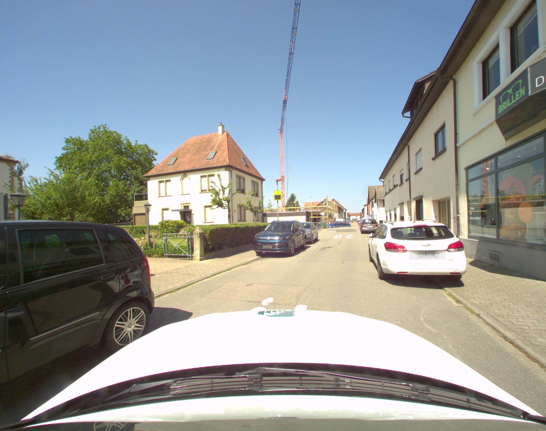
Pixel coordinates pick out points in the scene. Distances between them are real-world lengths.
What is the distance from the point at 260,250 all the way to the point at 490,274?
771 cm

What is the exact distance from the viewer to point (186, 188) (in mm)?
27539

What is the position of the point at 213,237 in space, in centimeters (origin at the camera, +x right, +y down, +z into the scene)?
(-256, 97, 983)

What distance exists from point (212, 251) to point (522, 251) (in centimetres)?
984

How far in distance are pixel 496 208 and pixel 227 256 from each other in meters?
9.49

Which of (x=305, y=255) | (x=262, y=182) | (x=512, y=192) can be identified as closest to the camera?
(x=512, y=192)

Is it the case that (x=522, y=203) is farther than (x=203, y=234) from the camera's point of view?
No

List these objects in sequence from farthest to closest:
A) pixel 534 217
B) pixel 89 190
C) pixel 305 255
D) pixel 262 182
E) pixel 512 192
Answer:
pixel 262 182, pixel 89 190, pixel 305 255, pixel 512 192, pixel 534 217

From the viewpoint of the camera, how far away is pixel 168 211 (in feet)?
93.4

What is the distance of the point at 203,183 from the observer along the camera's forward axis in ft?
87.9

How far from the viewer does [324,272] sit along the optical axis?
690 centimetres

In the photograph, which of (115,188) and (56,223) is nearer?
(56,223)

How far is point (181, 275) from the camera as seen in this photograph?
6.90m

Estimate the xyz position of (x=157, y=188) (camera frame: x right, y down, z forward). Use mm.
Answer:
(-14399, -3289, 28852)

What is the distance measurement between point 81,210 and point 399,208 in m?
24.2

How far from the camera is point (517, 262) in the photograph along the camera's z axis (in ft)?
18.9

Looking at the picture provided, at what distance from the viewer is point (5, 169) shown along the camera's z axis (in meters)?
25.8

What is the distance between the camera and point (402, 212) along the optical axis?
20166 millimetres

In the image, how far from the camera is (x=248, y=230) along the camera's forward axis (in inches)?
512

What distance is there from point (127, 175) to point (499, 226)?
46.8 meters

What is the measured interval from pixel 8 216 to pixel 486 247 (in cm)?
1201

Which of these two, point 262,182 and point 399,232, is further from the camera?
point 262,182

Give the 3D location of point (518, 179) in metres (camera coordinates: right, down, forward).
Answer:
(7.33, -1.06, 6.92)
